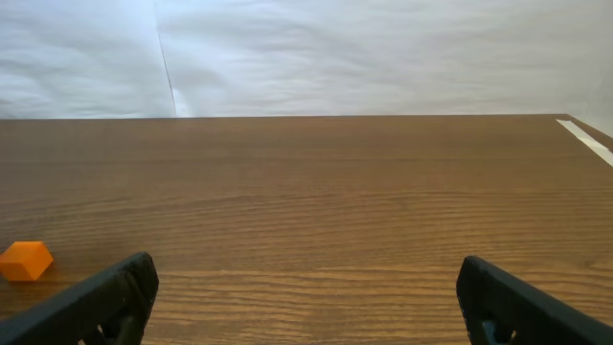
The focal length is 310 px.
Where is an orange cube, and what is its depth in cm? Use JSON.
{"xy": [26, 259], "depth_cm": 29.2}
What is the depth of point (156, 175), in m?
0.457
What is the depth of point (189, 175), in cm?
45.7
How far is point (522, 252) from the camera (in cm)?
33.0
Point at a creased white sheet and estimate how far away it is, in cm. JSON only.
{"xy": [83, 71], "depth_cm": 57.8}
